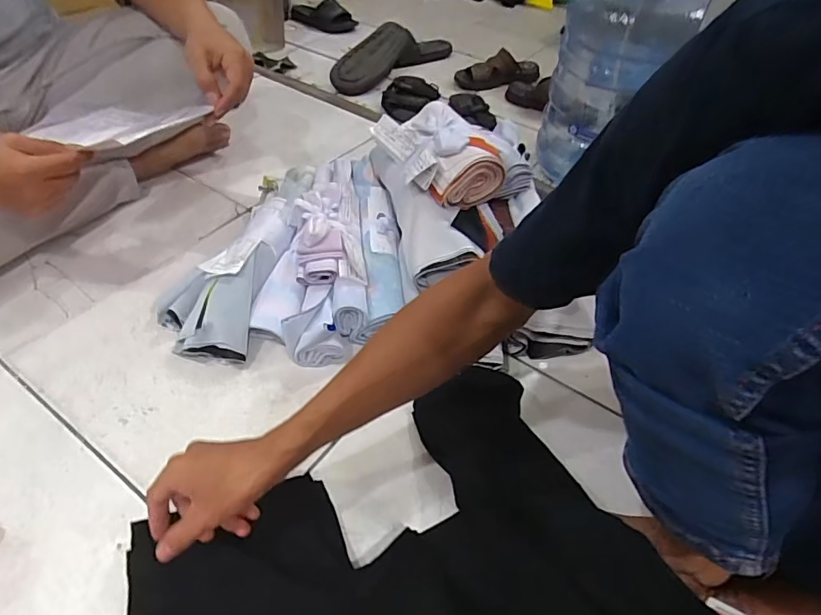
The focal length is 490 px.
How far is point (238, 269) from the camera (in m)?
0.673
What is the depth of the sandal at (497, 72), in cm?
142.6
